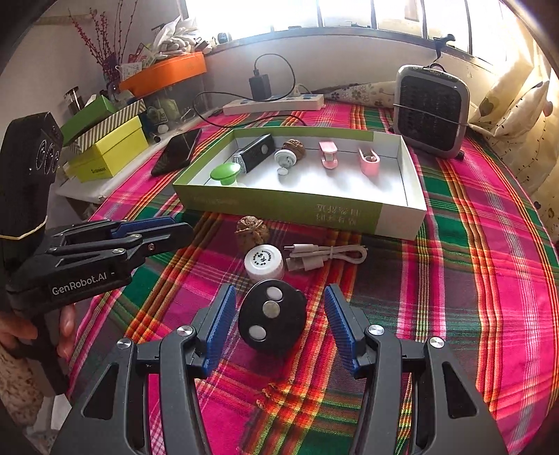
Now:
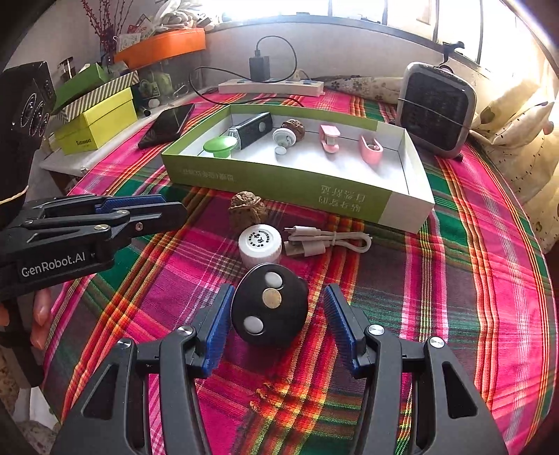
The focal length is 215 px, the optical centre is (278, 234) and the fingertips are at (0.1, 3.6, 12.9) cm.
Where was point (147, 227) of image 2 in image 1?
[158, 247]
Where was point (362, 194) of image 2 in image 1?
[355, 209]
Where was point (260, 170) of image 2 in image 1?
[261, 195]
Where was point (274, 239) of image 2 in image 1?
[275, 257]
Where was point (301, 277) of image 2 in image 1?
[300, 289]
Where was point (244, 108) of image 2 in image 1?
[246, 132]
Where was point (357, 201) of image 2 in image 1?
[351, 215]
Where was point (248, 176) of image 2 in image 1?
[251, 201]
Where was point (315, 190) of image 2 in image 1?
[313, 209]
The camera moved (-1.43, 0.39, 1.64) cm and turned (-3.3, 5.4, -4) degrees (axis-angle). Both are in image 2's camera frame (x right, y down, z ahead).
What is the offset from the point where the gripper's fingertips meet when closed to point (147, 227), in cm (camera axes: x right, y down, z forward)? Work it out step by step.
In image 1: (158, 247)
Lens distortion: too large to triangulate
Depth by eye ≈ 11.0 cm
Right of the camera ≈ -7.7 cm
Down from the camera ≈ -0.4 cm
From the fingertips = (right, down, depth) − fingertips = (-7.7, -0.4, 11.0) − (0.1, 3.6, 12.9) = (-7.8, -4.0, -1.9) cm
Would the fingertips close on that exact spot? no
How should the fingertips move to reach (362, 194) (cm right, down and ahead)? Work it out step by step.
In image 1: (355, 209)
Lens distortion: small
With the camera's turn undone = (355, 209) rotated by (3.3, -5.4, 4) degrees = (335, 202)
Shift in x = 335 − 362 = -27 px
Pixels from centre = 335 − 278 = 57 px
Depth = (focal length × move right − pixels from centre × move ahead) / shift = (215 × (-1.43) − 57 × 1.64) / (-27) = (-307.45 − 93.48) / (-27) = -400.93 / (-27) = 14.8 cm
Right of the camera ≈ 6.2 cm
Down from the camera ≈ -3.0 cm
From the fingertips = (right, down, depth) − fingertips = (6.2, -3.0, 14.8) − (0.1, 3.6, 12.9) = (6.1, -6.6, 1.9) cm
Would the fingertips close on that exact spot? no
